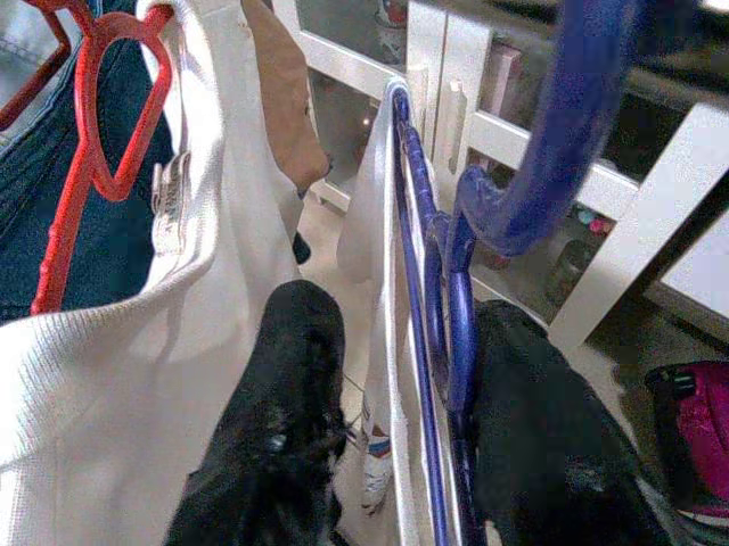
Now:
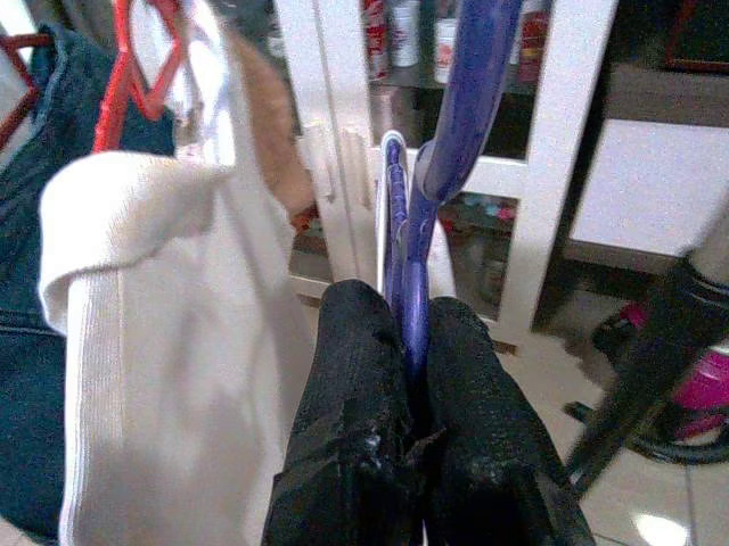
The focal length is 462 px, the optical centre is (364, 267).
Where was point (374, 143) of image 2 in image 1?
[478, 107]
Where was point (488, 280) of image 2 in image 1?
[558, 280]
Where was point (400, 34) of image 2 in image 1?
out of view
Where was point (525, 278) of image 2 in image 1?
[594, 298]
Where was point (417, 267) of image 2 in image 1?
moved
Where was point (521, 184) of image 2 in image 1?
[625, 206]
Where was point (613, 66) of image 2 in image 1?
out of view
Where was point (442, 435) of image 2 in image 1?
on the gripper
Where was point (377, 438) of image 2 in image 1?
on the gripper
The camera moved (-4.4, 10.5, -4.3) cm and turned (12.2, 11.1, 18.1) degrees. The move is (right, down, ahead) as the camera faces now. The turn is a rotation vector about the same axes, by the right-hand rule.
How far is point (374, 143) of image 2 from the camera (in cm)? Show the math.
In image 1: (478, 107)
Lens distortion: small
Without the rotation = (478, 107) rotated by (-12.2, -11.1, -18.1) degrees = (348, 200)
Disparity in y = 200 − 143 = 57 px
Pixels from centre = 200 − 267 = -67 px
Depth = (focal length × move down − pixels from centre × move ahead) / disparity = (462 × 10.5 − (-67) × (-4.3)) / 57 = (4851 − 288.1) / 57 = 4562.9 / 57 = 80.1 cm
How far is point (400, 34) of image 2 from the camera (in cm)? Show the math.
In image 1: out of view, so can't triangulate
Depth by eye ≈ 71.7 cm
